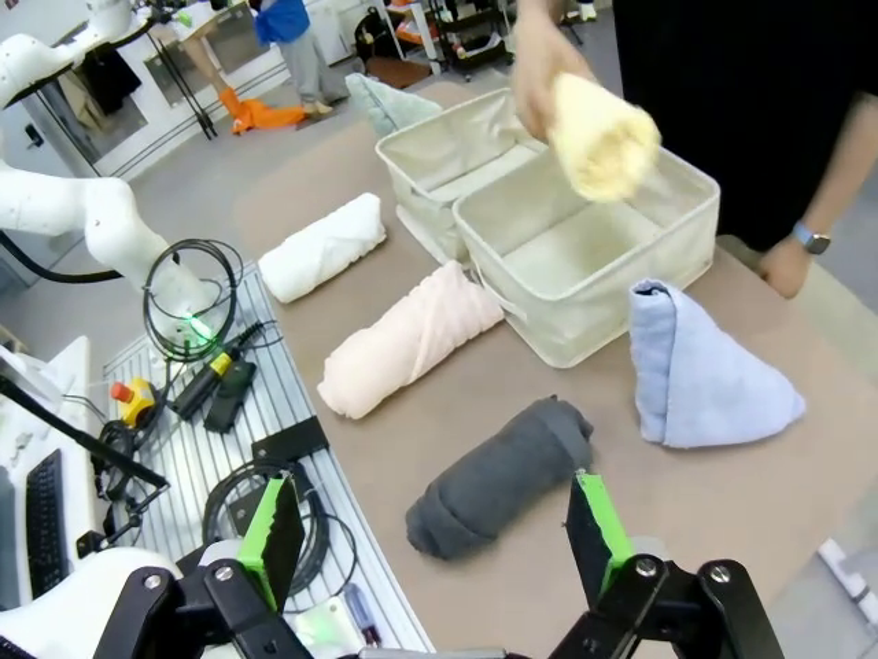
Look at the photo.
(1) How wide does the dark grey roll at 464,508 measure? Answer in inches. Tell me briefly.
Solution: The dark grey roll at 464,508 measures 3.1in across.
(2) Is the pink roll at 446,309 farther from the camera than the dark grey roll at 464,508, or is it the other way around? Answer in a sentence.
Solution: Depth comparison of the pink roll at 446,309 and the dark grey roll at 464,508: the farther is the pink roll.
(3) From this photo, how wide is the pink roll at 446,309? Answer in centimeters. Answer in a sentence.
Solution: The span of the pink roll at 446,309 from edge to edge is 8.8cm.
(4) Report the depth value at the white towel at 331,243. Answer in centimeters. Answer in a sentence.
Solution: The distance between the lens and the white towel at 331,243 is 74.7cm.
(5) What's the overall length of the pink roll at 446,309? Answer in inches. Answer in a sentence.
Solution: Taking its longest dimension, the pink roll at 446,309 measures about 9.4in.
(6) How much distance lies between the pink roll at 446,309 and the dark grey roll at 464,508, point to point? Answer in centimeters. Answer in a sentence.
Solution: From the pink roll at 446,309 to the dark grey roll at 464,508 it is 25.1cm.
